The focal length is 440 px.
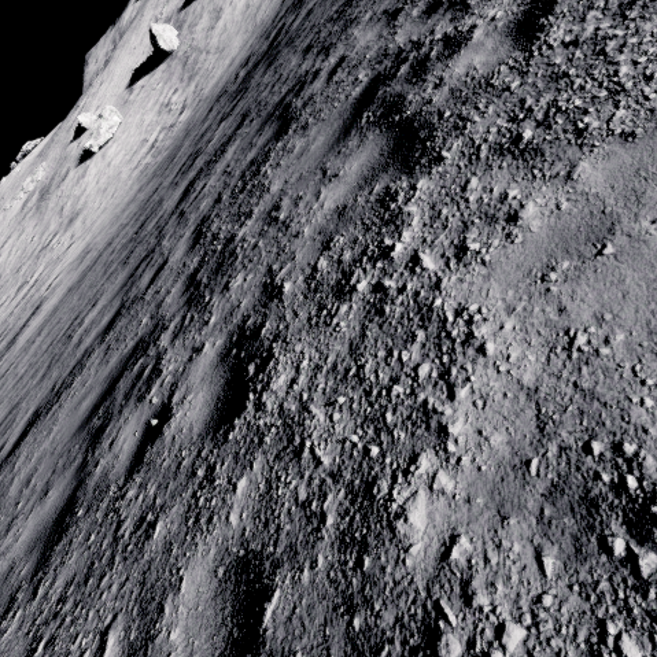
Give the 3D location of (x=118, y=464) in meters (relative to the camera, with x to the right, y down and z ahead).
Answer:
(-1.68, 1.09, 3.56)

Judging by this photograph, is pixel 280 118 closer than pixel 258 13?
Yes

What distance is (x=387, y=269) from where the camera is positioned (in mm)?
2487

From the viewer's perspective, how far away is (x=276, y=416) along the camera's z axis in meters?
2.41

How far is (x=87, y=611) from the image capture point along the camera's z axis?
8.55 ft

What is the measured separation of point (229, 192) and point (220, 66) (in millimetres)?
25292

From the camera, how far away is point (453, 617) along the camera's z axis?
123cm

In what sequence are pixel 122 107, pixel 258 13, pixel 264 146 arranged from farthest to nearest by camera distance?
pixel 122 107 → pixel 258 13 → pixel 264 146

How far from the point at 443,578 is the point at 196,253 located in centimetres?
538

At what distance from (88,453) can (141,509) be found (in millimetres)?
1726

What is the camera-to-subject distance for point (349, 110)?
4840 millimetres

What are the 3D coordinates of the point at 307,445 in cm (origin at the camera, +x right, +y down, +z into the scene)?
(-10, 55, 209)

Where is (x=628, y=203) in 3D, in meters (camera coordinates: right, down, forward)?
(1.13, -0.47, 1.62)

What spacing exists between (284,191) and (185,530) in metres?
3.51

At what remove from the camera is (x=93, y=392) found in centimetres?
537

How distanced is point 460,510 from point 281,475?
0.96 meters

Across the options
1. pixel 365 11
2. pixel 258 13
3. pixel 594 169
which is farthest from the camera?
pixel 258 13

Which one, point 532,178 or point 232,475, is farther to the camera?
point 232,475

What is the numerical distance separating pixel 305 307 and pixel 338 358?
2.23 ft

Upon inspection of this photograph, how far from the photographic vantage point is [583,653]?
1002mm

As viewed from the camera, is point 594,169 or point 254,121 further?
point 254,121

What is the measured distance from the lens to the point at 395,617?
1.34 metres

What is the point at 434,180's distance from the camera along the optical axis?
270 centimetres
